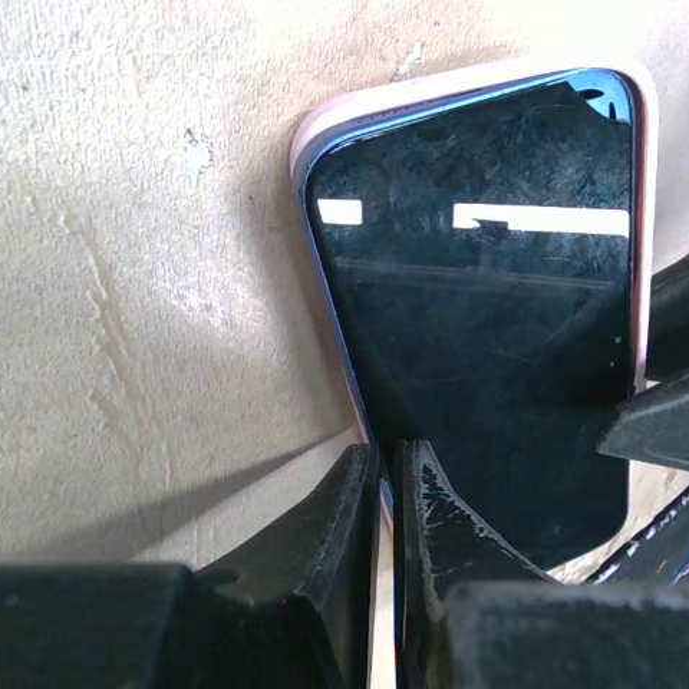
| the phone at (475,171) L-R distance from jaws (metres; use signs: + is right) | +0.018 |
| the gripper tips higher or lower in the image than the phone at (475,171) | lower |
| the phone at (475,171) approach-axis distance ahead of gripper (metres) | 0.031 |
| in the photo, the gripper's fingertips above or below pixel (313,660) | above |
